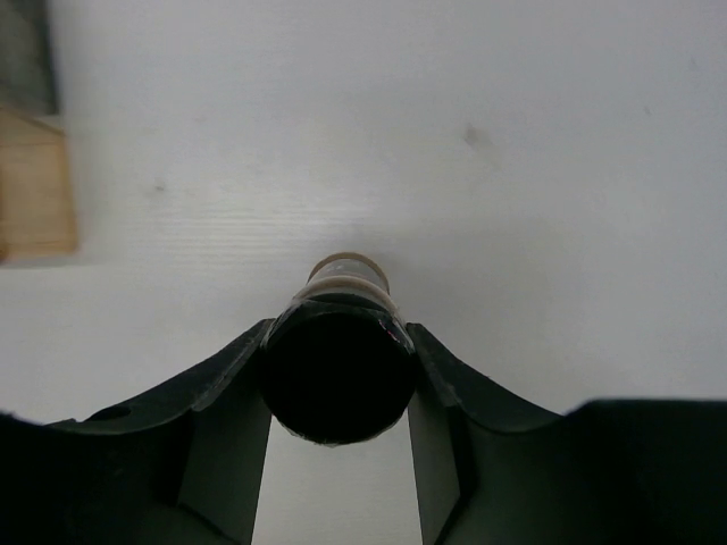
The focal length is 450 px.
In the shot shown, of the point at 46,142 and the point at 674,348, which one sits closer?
the point at 46,142

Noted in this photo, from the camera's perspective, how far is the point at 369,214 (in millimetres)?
275

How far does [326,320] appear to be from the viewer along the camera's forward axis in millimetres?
111

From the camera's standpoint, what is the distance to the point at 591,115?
27.5 centimetres

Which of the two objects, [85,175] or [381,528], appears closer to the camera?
[85,175]

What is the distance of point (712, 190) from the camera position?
0.28 metres

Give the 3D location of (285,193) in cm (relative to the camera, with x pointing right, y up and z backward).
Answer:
(-4.5, 5.3, -27.3)

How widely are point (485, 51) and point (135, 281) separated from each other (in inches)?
10.17

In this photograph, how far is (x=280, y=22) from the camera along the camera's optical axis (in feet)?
0.87

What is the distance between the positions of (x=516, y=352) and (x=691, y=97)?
0.19m

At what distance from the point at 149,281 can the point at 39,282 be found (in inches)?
2.70

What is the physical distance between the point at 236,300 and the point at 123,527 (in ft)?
0.73

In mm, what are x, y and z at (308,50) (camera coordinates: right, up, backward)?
(-31, 139, -268)

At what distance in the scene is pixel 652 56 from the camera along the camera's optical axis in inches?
10.76

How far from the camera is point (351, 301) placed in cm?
11.7

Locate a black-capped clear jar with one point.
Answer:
(337,380)

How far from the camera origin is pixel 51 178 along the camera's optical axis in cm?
26.6
